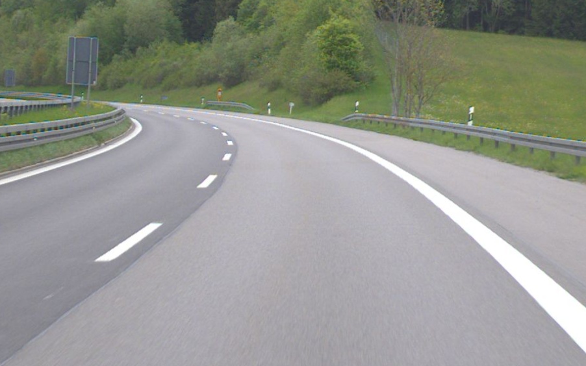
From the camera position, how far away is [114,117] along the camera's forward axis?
251 feet

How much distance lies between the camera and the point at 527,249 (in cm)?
2184

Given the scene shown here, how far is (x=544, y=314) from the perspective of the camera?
15.4 metres

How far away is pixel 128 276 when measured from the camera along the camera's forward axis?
18.5m

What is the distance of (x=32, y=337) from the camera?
14.0 metres
